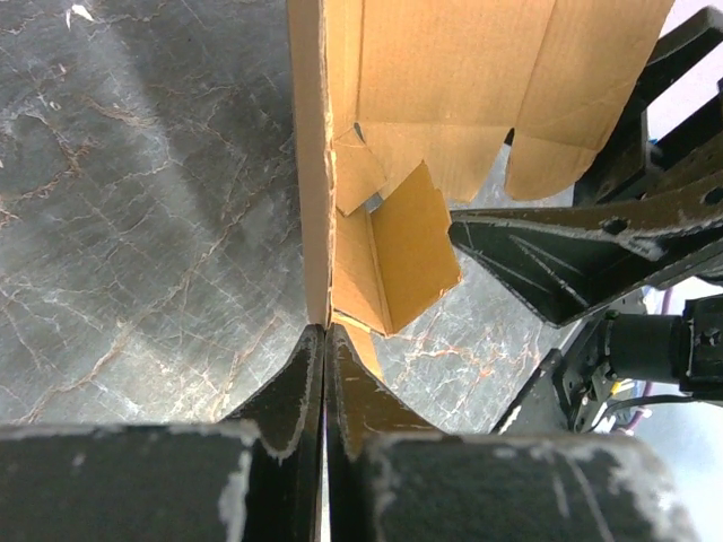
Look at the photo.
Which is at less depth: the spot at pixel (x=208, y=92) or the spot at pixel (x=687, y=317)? spot at pixel (x=208, y=92)
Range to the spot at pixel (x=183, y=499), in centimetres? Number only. 2.9
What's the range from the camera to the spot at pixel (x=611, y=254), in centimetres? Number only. 21.3
